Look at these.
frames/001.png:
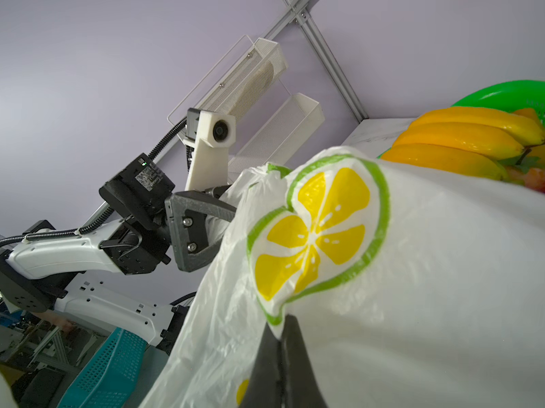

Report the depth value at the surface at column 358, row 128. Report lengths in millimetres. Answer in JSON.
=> {"answer_mm": 774}
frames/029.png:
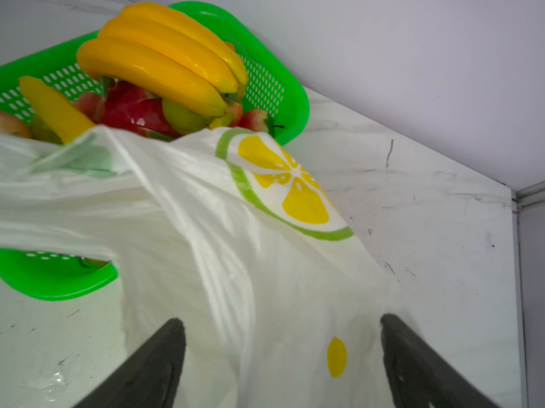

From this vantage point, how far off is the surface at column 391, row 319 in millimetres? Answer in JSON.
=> {"answer_mm": 88}
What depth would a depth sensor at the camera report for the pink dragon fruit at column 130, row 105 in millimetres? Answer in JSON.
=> {"answer_mm": 278}
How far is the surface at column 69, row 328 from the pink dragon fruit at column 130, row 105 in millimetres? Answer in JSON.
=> {"answer_mm": 256}
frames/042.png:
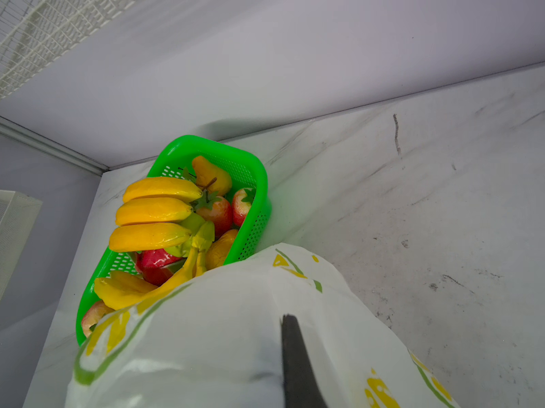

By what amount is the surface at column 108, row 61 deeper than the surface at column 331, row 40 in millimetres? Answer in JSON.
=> {"answer_mm": 73}
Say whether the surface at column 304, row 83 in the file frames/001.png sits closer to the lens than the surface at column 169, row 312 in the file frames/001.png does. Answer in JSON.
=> {"answer": false}
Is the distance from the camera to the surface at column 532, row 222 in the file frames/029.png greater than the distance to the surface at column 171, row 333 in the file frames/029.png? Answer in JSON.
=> {"answer": true}
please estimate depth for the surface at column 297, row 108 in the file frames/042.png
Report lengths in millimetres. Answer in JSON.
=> {"answer_mm": 435}
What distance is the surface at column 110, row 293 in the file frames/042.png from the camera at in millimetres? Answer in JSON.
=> {"answer_mm": 337}
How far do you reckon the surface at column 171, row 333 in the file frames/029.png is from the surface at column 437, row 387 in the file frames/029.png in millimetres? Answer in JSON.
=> {"answer_mm": 86}
